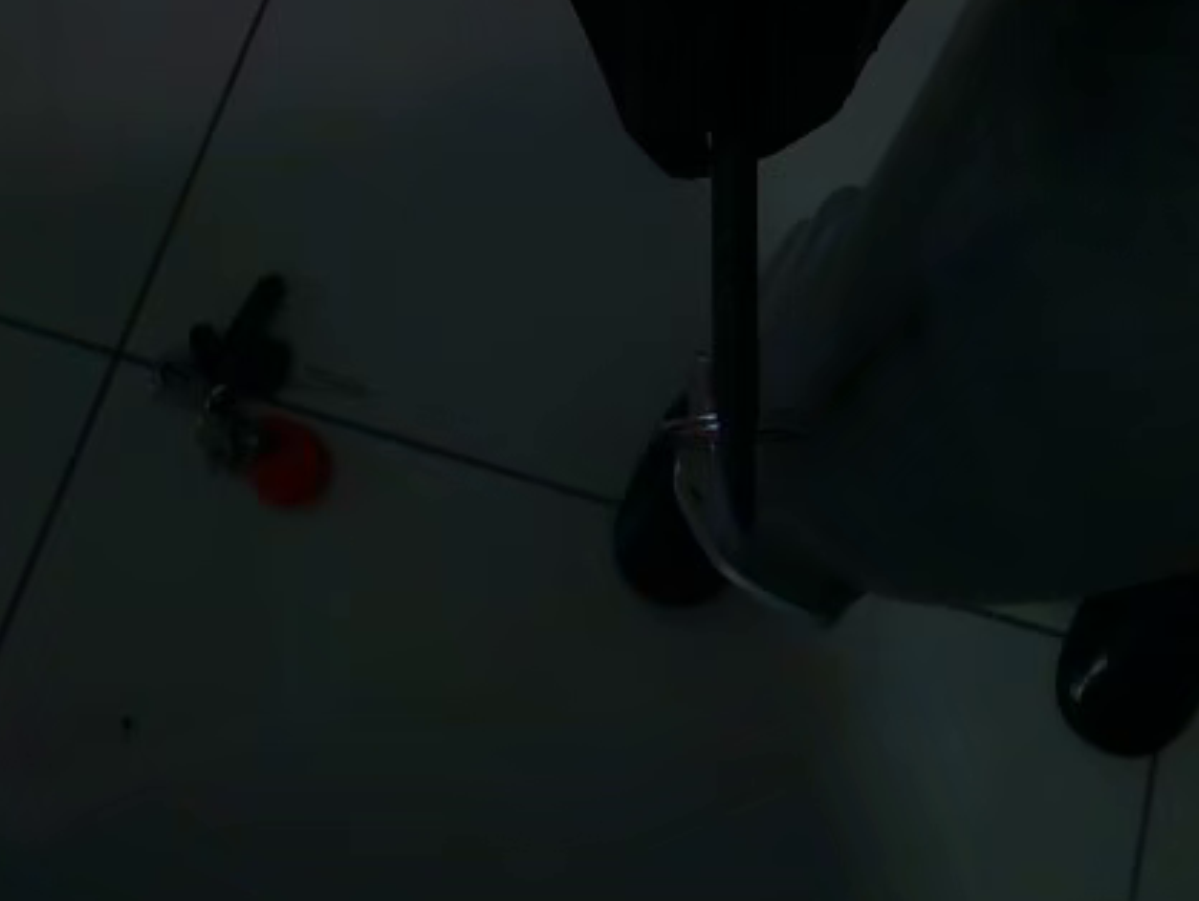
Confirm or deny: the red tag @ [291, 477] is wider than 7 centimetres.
no
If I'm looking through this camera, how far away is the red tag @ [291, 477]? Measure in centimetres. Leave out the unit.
55.6
